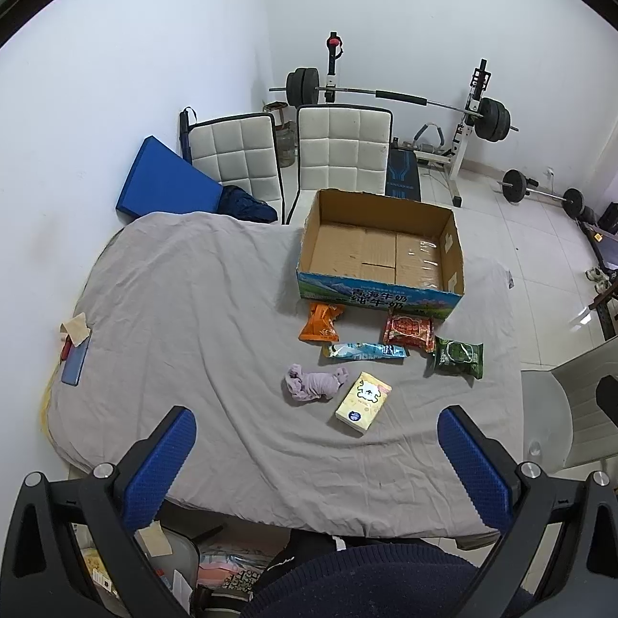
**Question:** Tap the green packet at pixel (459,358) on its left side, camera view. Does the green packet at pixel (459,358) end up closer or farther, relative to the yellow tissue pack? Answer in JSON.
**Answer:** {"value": "farther"}

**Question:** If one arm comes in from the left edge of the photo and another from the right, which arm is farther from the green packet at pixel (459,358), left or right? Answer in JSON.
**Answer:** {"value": "left"}

